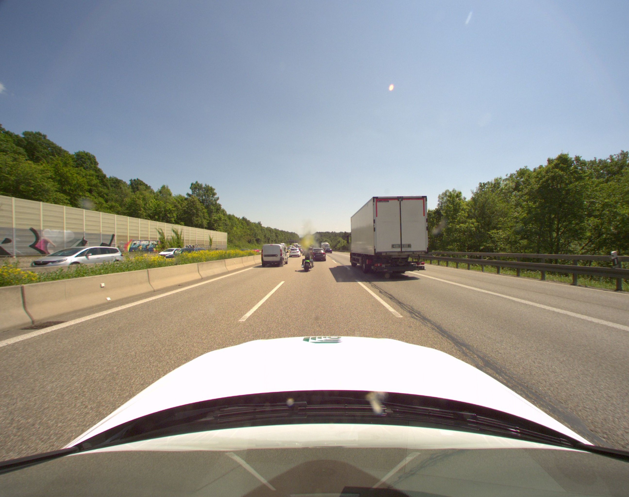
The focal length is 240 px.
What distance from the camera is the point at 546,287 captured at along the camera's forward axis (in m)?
8.52

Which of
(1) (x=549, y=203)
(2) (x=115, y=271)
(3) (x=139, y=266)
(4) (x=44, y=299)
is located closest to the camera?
(4) (x=44, y=299)

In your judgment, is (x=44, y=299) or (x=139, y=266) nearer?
(x=44, y=299)

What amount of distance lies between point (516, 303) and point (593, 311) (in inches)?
53.0

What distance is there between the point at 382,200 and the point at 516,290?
5.93 meters

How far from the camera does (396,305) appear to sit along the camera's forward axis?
6190 mm

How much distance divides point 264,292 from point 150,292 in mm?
4001

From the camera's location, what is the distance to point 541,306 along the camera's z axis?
229 inches

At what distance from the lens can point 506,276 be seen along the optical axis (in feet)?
38.3

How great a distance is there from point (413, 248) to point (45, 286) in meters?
11.9

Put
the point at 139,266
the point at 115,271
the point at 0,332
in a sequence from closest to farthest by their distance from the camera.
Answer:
the point at 0,332 → the point at 115,271 → the point at 139,266

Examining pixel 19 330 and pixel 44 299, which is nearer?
pixel 19 330

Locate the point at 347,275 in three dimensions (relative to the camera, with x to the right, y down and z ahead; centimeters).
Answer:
(160, 156, 1311)

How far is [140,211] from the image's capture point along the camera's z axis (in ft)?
148

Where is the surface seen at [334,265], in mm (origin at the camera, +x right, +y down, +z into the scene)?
(1333, 1560, 20233)

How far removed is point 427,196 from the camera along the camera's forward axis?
35.5 ft

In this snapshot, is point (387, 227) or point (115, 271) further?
point (387, 227)

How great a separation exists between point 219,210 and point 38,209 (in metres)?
51.5

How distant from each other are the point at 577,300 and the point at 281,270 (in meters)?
13.9

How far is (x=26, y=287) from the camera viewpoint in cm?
498

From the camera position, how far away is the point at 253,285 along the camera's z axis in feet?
32.1

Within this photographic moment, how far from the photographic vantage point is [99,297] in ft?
21.2

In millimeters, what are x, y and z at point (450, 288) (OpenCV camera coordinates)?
(4728, 1479, 8450)
